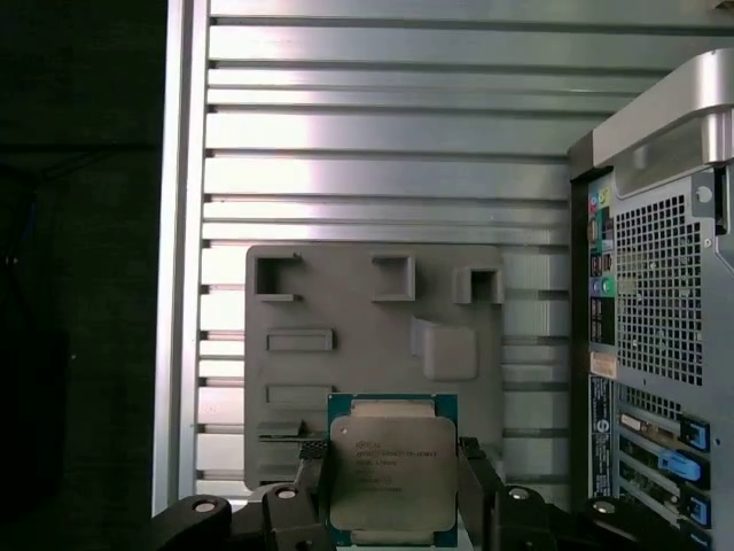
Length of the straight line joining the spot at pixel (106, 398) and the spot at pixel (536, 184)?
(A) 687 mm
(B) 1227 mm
(B)
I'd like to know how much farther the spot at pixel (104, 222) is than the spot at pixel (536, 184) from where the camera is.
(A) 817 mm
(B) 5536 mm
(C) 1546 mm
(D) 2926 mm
(A)
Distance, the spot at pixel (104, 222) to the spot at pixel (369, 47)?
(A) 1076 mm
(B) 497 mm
(A)
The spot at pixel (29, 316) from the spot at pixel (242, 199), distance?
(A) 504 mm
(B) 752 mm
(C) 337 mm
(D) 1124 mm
(D)
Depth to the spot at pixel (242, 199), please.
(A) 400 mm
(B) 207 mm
(A)
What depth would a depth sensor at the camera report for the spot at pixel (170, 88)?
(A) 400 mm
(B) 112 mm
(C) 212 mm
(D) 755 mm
(A)
